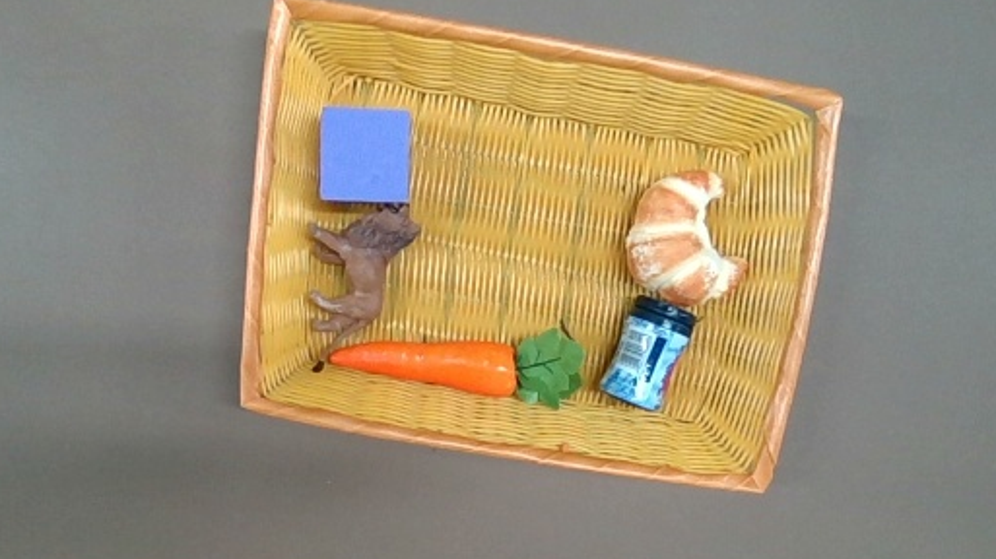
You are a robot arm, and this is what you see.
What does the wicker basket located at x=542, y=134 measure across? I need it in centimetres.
39.3cm
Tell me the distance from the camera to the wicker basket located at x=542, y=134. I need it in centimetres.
56.5cm
